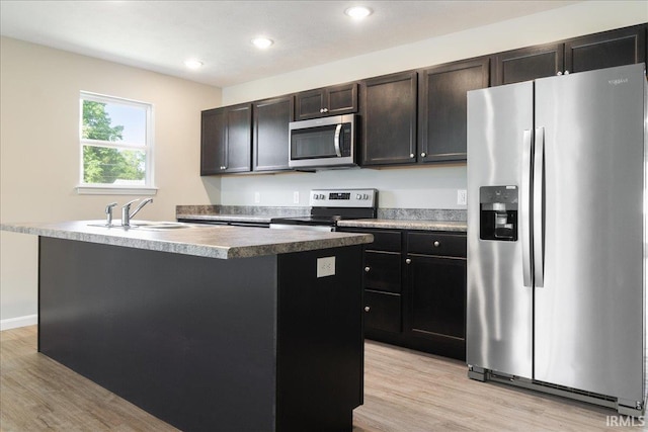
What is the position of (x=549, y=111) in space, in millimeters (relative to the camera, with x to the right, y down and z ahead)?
(1196, -554, 2510)

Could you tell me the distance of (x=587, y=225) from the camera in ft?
7.83

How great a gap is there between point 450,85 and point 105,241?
2536 mm

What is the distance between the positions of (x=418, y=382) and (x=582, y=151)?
1.55 meters

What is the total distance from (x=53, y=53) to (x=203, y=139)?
1.67 meters

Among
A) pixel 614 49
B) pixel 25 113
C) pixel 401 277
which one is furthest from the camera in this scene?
pixel 25 113

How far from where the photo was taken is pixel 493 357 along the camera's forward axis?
2725 mm

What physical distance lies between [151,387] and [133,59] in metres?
3.34

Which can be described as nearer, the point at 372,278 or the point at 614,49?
the point at 614,49

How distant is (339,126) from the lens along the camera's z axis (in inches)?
157

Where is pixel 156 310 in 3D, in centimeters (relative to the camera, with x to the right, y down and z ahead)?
(-81, 45, 228)

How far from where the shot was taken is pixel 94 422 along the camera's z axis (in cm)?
225

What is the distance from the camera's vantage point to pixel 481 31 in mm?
3627

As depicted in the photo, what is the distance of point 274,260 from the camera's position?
5.61 feet

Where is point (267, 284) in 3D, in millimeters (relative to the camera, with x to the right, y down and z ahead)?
(-207, 254, 1742)

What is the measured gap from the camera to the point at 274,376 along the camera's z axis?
5.67 feet

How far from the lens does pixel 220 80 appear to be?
17.2 ft

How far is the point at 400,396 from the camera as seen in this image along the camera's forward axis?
2572 millimetres

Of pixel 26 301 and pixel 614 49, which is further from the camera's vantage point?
pixel 26 301

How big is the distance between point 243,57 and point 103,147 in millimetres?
1635

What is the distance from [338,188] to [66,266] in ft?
7.87

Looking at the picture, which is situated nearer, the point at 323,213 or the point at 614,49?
the point at 614,49

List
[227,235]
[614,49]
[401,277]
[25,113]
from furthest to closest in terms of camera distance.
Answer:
[25,113], [401,277], [614,49], [227,235]
